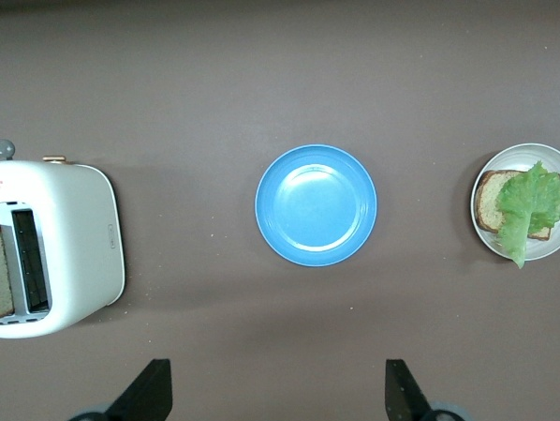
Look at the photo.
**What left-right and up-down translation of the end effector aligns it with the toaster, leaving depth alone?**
289 mm to the left, 8 mm up

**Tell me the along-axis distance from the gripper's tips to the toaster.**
About 283 mm

